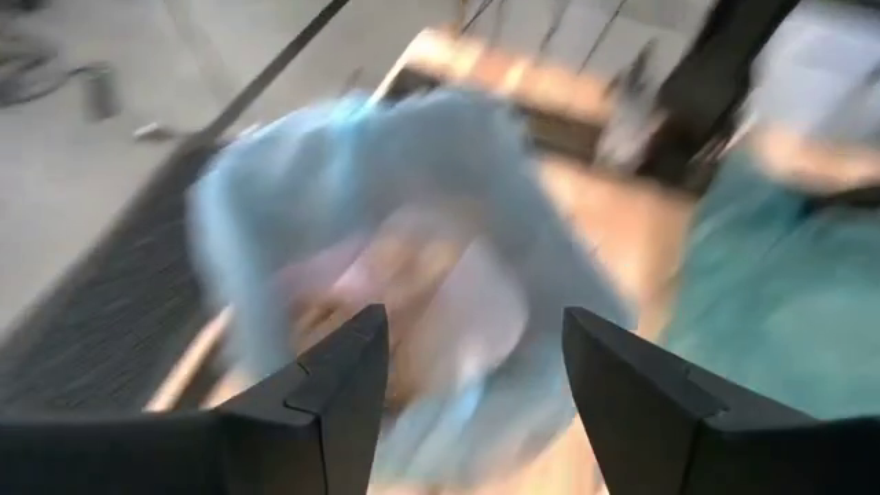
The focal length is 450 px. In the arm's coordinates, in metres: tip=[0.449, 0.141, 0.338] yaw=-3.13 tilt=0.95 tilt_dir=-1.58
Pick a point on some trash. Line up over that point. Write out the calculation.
Trash: pixel (374, 201)
Spot straight below the gripper: (460, 432)
Error right in the image: about -0.056 m
Error up in the image: about 0.160 m
Image right, in the arm's axes = (cos(yaw), sin(yaw)) = (cos(-3.13), sin(-3.13)) = (-1.000, -0.012)
Image up, in the arm's axes = (-sin(yaw), cos(yaw)) = (0.012, -1.000)
Move = error right * image right + error up * image up = -0.056 * (-1.000, -0.012) + 0.160 * (0.012, -1.000) = (0.058, -0.159) m
Goal = tip + move = (0.449, 0.141) + (0.058, -0.159) = (0.507, -0.018) m
Length of the move = sqrt(0.058^2 + (-0.159)^2) = 0.169 m
Lined up already (within 0.02 m)? 0.169 >= 0.02, so no
